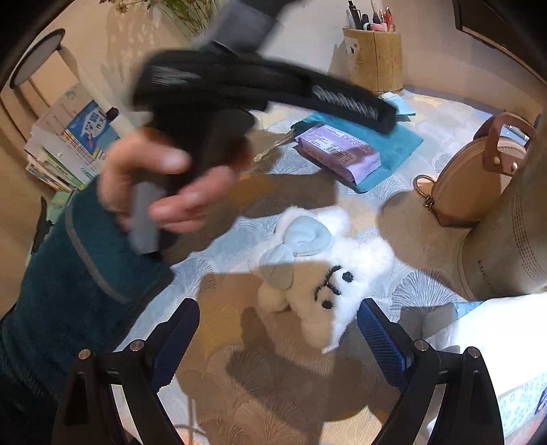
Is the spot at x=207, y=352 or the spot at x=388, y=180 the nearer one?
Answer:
the spot at x=207, y=352
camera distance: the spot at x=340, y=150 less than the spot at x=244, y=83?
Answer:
no
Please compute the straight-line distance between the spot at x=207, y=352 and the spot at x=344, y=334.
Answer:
around 10.4 cm
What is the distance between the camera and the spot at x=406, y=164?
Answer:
around 16.7 cm
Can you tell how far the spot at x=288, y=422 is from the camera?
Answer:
around 10.3 cm
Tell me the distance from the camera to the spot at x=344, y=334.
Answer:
around 12.4 cm
